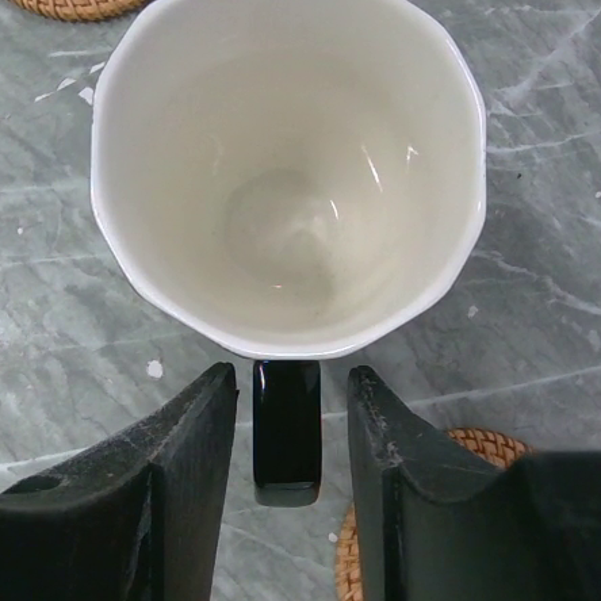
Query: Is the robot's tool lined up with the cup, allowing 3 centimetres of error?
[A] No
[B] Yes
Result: [A] No
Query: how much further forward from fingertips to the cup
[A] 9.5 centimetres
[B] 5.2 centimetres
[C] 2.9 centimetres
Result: [B] 5.2 centimetres
